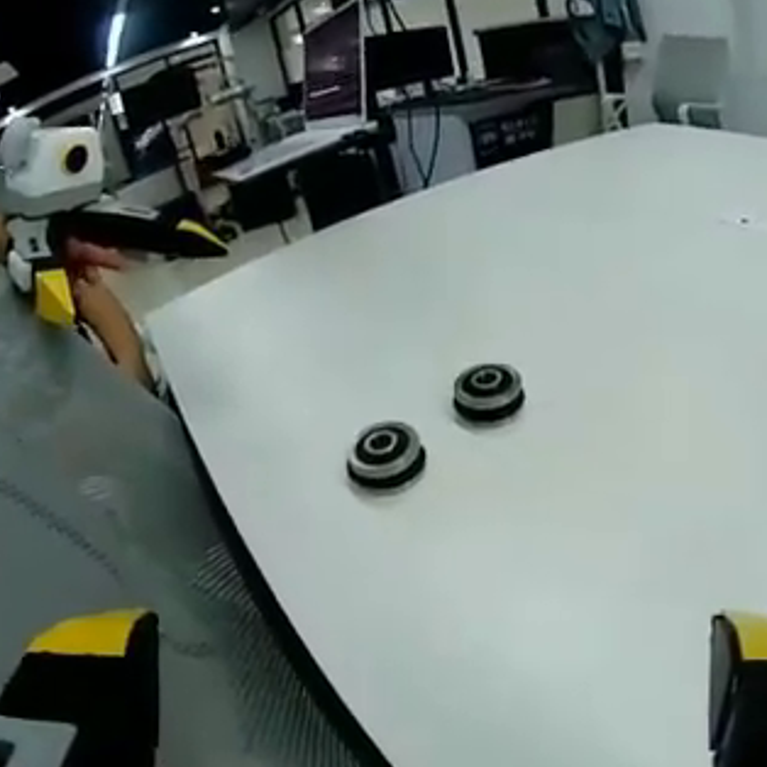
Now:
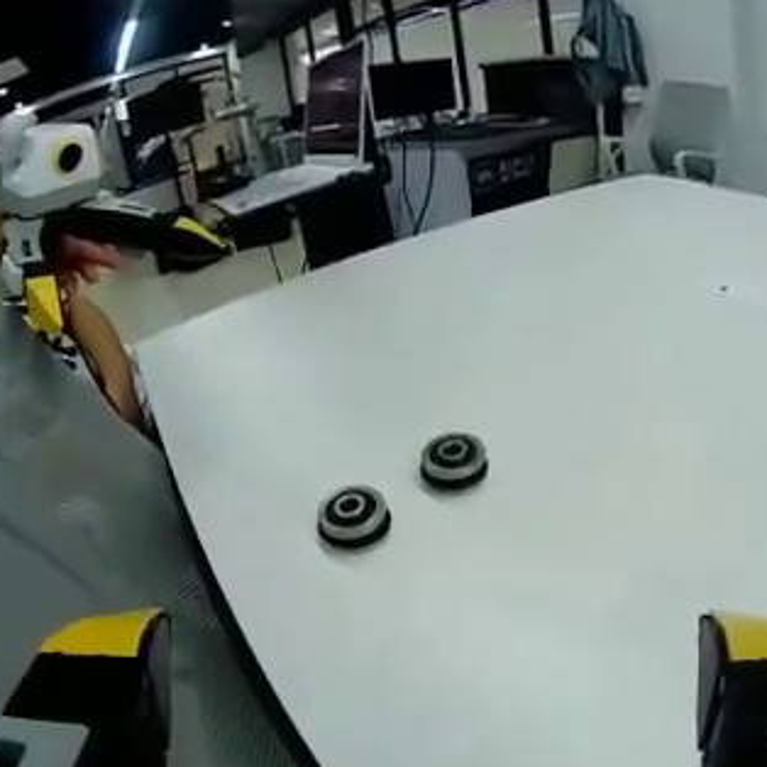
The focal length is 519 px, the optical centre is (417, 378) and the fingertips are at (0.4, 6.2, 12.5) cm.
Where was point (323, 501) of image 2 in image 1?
[352, 440]
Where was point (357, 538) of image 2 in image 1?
[389, 477]
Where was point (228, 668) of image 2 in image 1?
[255, 632]
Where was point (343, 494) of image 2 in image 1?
[373, 431]
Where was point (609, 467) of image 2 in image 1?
[648, 393]
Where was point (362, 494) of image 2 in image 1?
[394, 430]
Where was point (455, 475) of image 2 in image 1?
[490, 404]
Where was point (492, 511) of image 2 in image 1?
[528, 444]
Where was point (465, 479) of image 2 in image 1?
[501, 409]
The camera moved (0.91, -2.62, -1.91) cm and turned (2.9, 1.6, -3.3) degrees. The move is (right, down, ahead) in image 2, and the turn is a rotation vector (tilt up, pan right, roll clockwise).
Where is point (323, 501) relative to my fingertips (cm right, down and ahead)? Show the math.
Same point in image 1: (352, 440)
Lens distortion: too large to triangulate
Estimated depth: about 31.1 cm
Right of the camera: about -5.8 cm
Down from the camera: about 7.7 cm
Offset = (right, down, depth) - fingertips = (-5.8, 7.7, 31.1) - (0.4, 6.2, 12.5) = (-6.2, 1.5, 18.6) cm
Would the fingertips close on that exact spot? no
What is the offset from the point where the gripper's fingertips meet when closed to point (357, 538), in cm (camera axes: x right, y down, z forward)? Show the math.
Same point in image 1: (389, 477)
Lens distortion: too large to triangulate
Estimated depth: about 28.9 cm
Right of the camera: about -3.5 cm
Down from the camera: about 9.3 cm
Offset = (right, down, depth) - fingertips = (-3.5, 9.3, 28.9) - (0.4, 6.2, 12.5) = (-3.9, 3.1, 16.4) cm
Would the fingertips close on that exact spot? no
